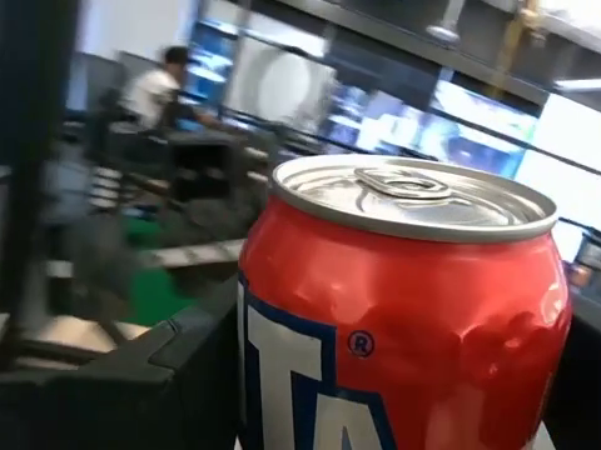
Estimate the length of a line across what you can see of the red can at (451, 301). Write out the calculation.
Physical span ≈ 5.7 cm
Edges: (238, 301), (567, 301)
Span in the image = 567 − 238 = 329 px
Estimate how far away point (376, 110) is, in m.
3.84
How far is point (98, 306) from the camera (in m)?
0.21
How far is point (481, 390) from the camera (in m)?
0.06
